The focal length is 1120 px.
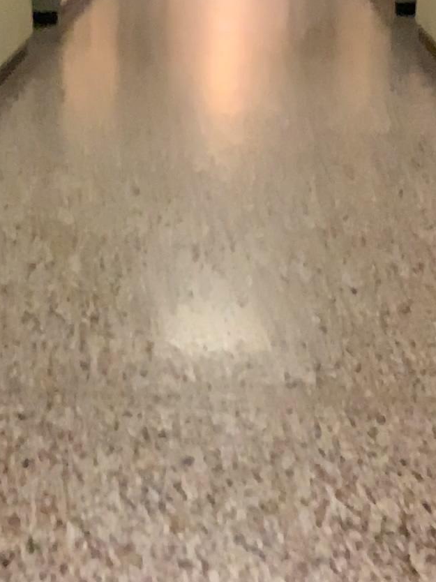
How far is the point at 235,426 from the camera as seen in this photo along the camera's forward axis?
286 centimetres

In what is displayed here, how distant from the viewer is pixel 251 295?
12.0 ft

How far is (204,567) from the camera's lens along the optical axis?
230 centimetres

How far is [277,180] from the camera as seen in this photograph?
478cm

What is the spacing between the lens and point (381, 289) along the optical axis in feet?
12.1

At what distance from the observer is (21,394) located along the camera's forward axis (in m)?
2.99

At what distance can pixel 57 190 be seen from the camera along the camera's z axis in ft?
15.2

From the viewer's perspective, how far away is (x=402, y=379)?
311 cm

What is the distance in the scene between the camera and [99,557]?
2.32m
